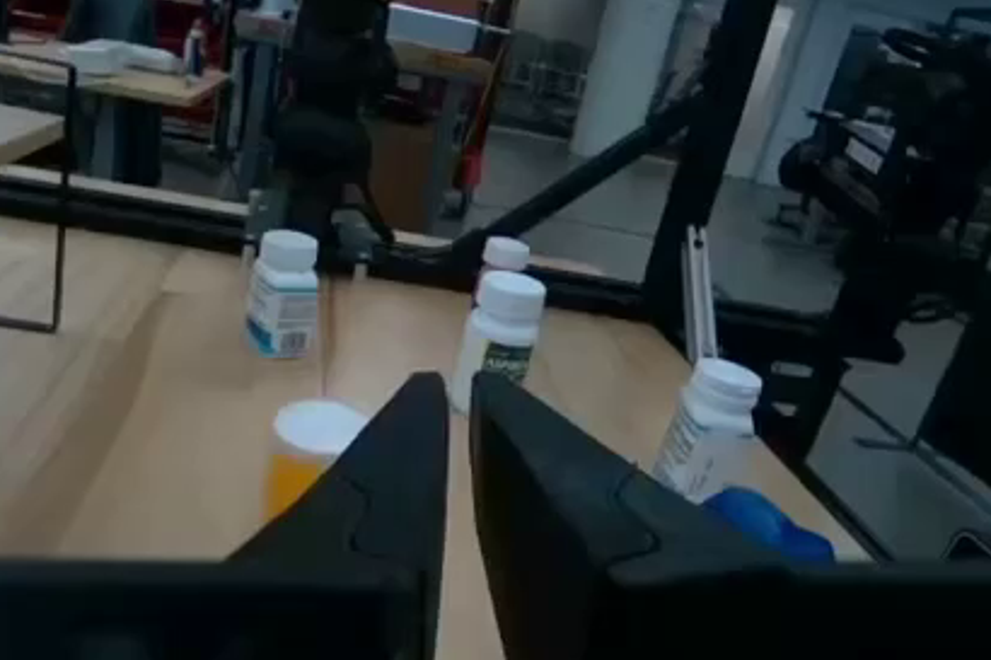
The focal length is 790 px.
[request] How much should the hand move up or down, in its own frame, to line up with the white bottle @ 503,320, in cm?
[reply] down: 15
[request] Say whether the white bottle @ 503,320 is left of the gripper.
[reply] No
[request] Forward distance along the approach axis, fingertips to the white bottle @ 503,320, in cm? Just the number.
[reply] 38
